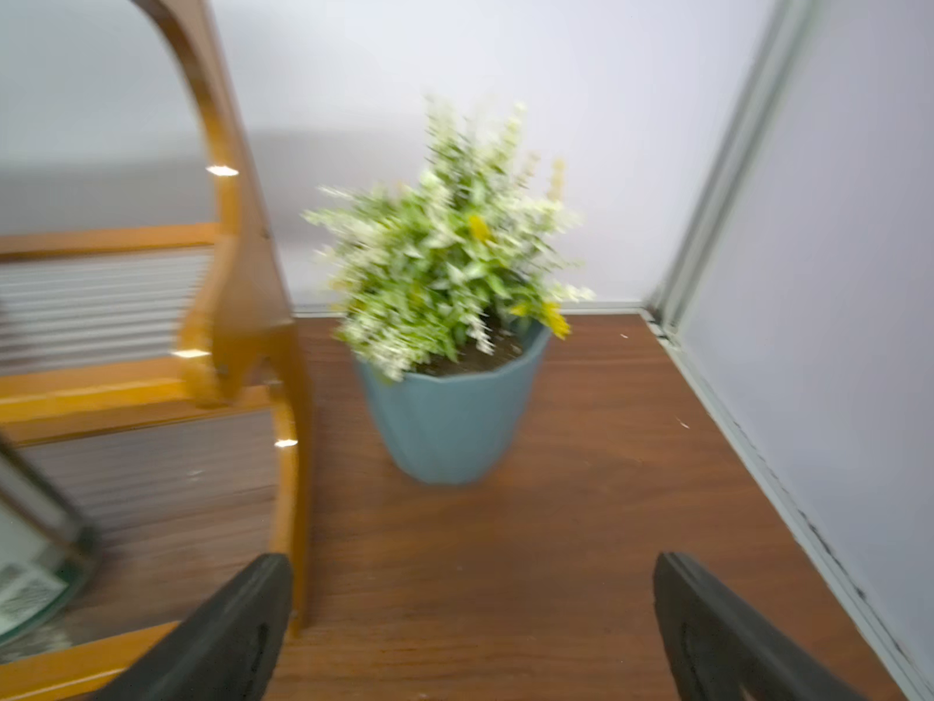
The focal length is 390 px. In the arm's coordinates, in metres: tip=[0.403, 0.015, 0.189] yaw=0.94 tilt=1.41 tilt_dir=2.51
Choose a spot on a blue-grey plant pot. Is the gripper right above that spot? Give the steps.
Blue-grey plant pot: at (448, 418)
Where the gripper would land: below the picture
Offset right in the picture: about -0.007 m
Offset up in the picture: about 0.128 m
Picture right, in the arm's axes = (cos(yaw), sin(yaw)) = (cos(0.94), sin(0.94)) = (0.590, 0.808)
Picture up, in the arm's axes = (-sin(yaw), cos(yaw)) = (-0.808, 0.590)
Move = offset right * picture right + offset up * picture up = -0.007 * (0.590, 0.808) + 0.128 * (-0.808, 0.590) = (-0.108, 0.070) m
New position = tip + move = (0.403, 0.015) + (-0.108, 0.070) = (0.295, 0.085) m
Length of the move = sqrt((-0.108)^2 + 0.070^2) = 0.129 m
Lined up (within 0.02 m)? 0.129 >= 0.02, so no
